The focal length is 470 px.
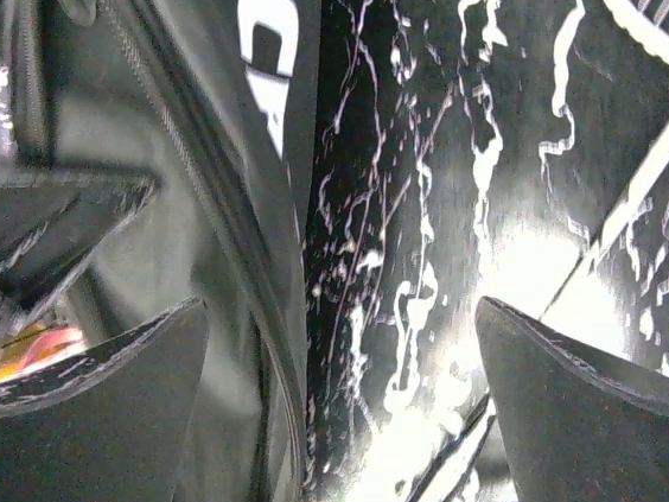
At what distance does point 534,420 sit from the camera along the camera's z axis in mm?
103

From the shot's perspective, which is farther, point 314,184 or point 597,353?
point 314,184

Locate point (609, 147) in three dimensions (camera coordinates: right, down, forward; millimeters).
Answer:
(142, -54, 234)

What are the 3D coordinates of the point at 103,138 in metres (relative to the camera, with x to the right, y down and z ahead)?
(-0.101, -0.049, 0.205)

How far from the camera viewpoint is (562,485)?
0.293ft

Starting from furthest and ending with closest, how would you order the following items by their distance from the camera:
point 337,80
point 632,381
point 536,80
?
point 337,80 → point 536,80 → point 632,381

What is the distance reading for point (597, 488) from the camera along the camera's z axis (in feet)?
0.253

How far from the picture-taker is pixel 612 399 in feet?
0.236

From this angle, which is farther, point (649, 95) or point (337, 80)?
point (337, 80)

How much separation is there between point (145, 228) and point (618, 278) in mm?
251

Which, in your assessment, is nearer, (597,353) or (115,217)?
(597,353)

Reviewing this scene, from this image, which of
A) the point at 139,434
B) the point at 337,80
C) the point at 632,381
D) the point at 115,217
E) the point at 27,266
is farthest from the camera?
the point at 337,80

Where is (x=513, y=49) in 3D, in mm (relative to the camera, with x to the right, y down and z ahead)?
(95, -108, 243)

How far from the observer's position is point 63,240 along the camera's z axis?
19.7 centimetres

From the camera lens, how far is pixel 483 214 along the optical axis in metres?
0.276

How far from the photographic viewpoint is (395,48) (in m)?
0.273

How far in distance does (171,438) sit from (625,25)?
0.252 m

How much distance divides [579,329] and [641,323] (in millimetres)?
32

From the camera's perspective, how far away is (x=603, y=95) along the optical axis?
0.229 m

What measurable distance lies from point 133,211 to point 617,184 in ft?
0.795

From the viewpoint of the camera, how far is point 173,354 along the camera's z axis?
0.120 m

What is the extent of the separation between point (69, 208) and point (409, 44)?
0.655 ft
